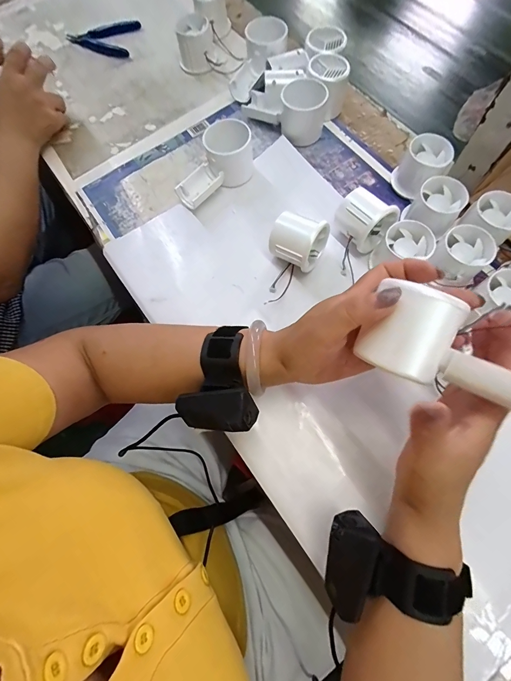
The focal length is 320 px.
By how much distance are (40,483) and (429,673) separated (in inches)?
11.58

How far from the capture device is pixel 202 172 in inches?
16.37

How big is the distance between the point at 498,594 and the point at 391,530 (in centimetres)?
13.0

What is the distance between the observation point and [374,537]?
238 millimetres

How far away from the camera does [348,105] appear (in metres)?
0.471

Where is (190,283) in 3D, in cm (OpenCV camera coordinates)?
(-7.9, -7.0, 39.0)

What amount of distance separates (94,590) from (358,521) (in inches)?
7.14

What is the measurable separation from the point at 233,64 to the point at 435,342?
529mm

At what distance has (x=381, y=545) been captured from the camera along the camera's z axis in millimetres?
236

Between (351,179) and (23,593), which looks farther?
(351,179)

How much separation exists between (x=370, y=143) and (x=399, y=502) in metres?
0.450

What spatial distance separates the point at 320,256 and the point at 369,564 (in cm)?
30.6

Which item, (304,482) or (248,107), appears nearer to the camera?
(304,482)

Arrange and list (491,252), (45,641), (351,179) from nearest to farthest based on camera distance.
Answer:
(45,641) < (491,252) < (351,179)

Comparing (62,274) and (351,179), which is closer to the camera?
(351,179)

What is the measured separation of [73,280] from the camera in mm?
598

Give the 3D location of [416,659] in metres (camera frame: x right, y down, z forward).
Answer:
(0.114, 0.226, 0.228)

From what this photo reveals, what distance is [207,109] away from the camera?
0.477 m

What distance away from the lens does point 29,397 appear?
228 millimetres

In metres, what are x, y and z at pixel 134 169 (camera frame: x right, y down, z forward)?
(-0.171, -0.241, 0.453)

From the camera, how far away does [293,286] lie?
0.382m

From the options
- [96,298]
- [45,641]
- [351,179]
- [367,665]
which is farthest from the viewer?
[96,298]

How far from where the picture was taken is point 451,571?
223 millimetres
